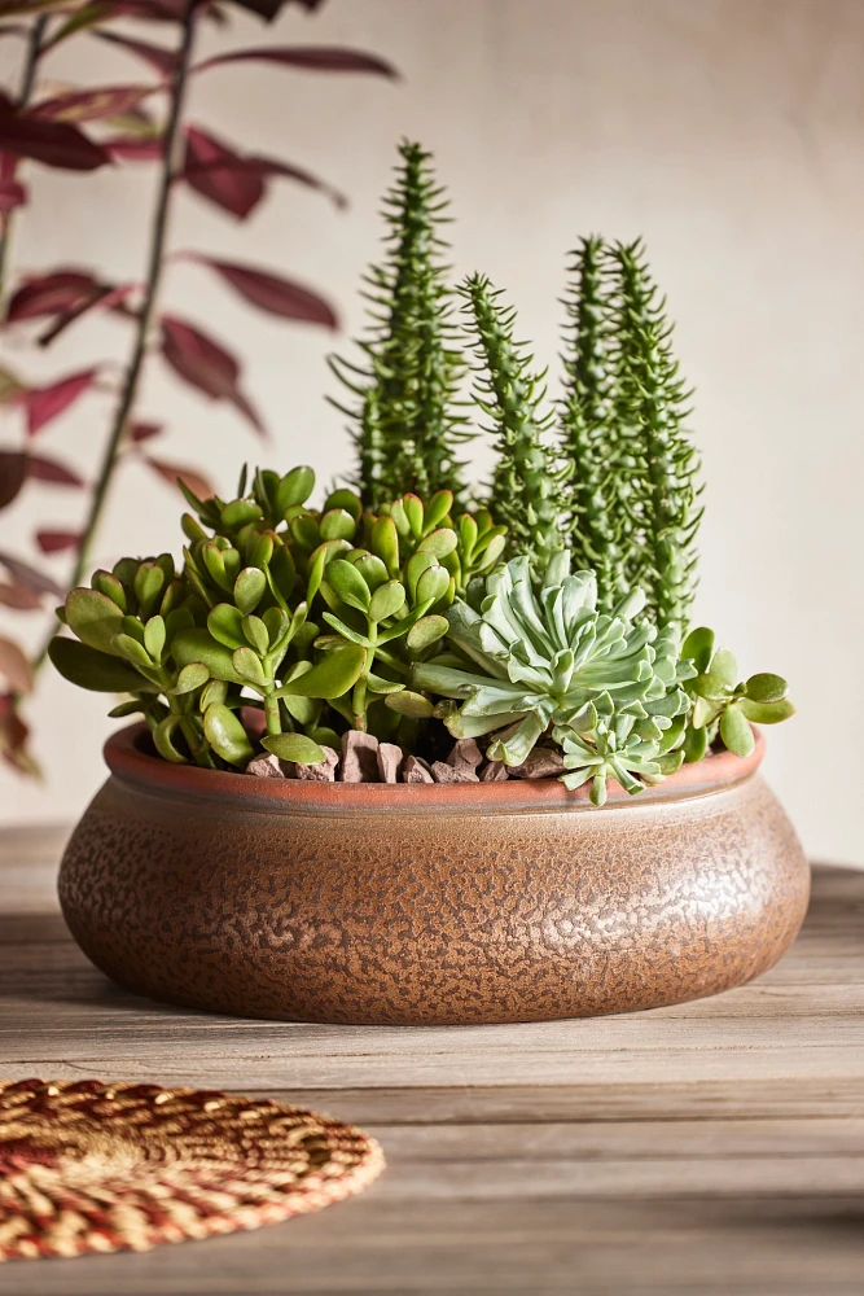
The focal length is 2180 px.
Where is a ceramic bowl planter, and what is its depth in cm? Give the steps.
Location: (428, 892)
Endpoints: (60, 887), (806, 897)
Size in the image = √((806 − 60)² + (897 − 887)²) = 746 px
True size ≈ 29.2 cm
Distance = focal length × true size / size in the image = 2180 × 29.2 / 746 = 85.3 cm
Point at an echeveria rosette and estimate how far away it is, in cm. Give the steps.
Location: (552, 664)
Endpoints: (417, 666), (692, 669)
Size in the image = √((692 − 417)² + (669 − 666)²) = 275 px
True size ≈ 10.8 cm
Distance = focal length × true size / size in the image = 2180 × 10.8 / 275 = 85.6 cm
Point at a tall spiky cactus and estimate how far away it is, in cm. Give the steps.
Location: (653, 445)
Endpoints: (632, 243), (671, 621)
Size in the image = √((671 − 632)² + (621 − 243)²) = 380 px
True size ≈ 16.3 cm
Distance = focal length × true size / size in the image = 2180 × 16.3 / 380 = 93.5 cm
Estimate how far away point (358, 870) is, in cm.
84.3
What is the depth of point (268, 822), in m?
0.86
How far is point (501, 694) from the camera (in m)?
0.85
